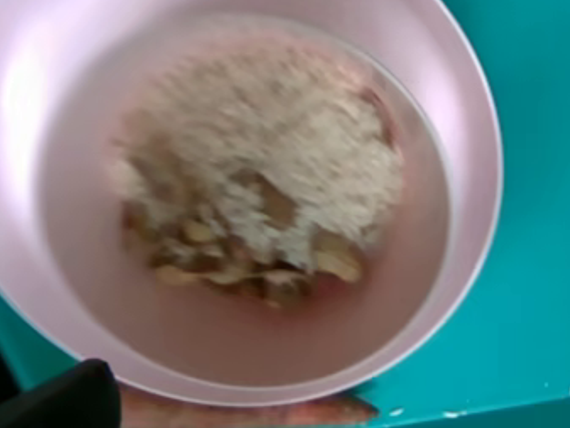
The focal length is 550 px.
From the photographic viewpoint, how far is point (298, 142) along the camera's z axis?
7.15 inches

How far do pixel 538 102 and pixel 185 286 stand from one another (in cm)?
14.2

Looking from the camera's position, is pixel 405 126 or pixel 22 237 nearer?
pixel 405 126

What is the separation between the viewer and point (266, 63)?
0.591ft

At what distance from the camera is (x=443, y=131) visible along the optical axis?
182mm

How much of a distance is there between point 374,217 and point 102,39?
0.108m

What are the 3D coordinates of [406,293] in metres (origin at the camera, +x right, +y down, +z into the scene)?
(0.043, 0.028, 0.190)

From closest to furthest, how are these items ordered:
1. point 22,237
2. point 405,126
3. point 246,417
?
point 405,126
point 22,237
point 246,417

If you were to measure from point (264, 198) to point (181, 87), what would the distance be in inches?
1.74

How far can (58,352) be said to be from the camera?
0.251 meters

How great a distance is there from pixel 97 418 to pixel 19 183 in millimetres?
136

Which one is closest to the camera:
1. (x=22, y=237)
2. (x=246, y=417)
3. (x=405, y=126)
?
(x=405, y=126)

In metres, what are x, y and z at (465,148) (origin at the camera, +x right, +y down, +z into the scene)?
(0.062, -0.023, 0.182)

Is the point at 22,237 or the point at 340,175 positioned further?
the point at 22,237

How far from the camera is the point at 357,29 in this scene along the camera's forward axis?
17.4 centimetres

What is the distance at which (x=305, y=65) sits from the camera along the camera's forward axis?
0.180m

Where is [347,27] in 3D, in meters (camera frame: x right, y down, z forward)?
(0.021, -0.060, 0.176)

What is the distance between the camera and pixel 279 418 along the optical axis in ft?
0.781

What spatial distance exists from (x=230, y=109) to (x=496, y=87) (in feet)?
0.308

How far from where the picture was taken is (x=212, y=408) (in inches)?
9.25

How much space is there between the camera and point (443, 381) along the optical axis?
9.68 inches

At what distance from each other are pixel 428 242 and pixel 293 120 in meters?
0.062

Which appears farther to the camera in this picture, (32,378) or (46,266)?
(32,378)
